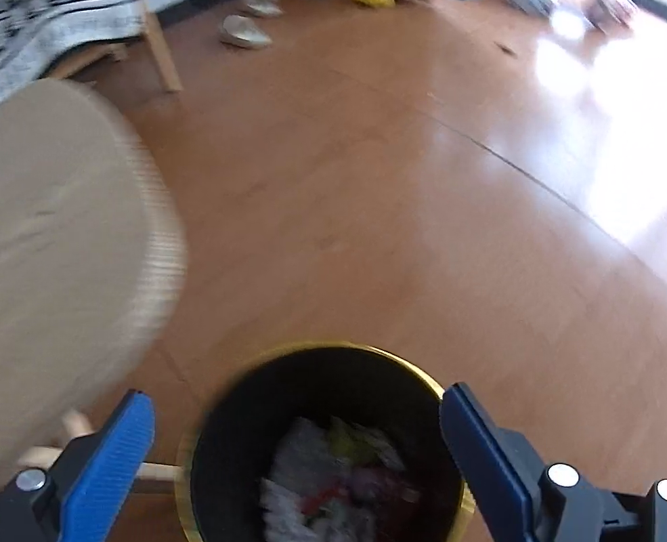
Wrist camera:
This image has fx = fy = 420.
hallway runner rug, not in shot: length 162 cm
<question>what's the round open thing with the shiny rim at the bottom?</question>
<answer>a trash bin</answer>
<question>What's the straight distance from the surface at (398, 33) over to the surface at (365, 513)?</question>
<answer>1.424 m</answer>
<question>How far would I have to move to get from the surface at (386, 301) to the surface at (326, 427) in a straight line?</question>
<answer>0.258 m</answer>
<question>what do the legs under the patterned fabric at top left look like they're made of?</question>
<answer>light-coloured wood</answer>
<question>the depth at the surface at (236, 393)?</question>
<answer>0.356 m</answer>
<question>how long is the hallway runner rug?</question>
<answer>The hallway runner rug is 162 cm long.</answer>
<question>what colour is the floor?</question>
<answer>reddish brown</answer>
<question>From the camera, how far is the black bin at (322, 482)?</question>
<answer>0.463 m</answer>
